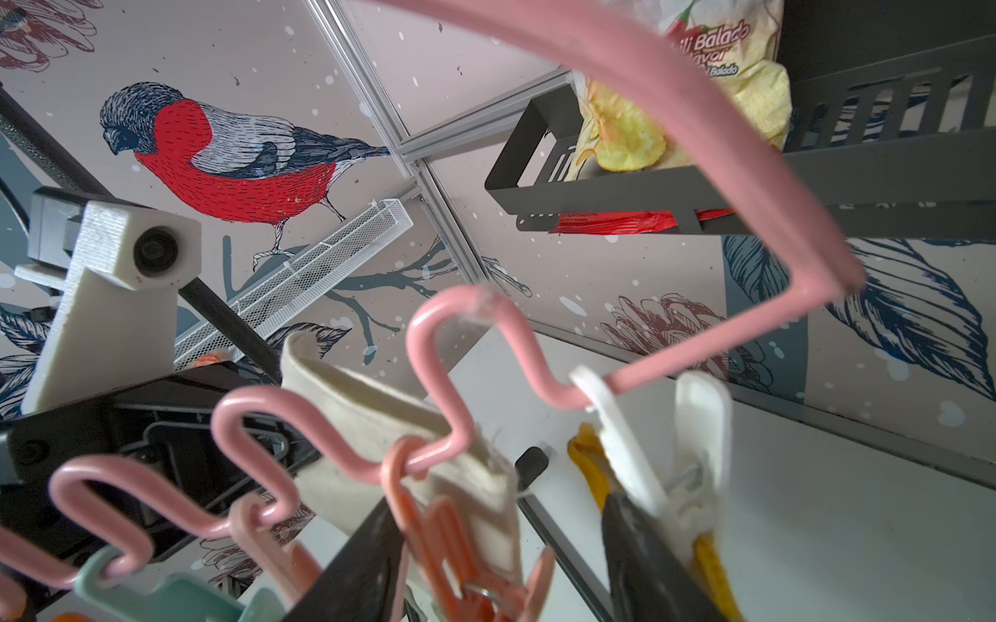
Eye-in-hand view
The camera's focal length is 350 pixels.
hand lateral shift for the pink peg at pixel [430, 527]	2 centimeters left
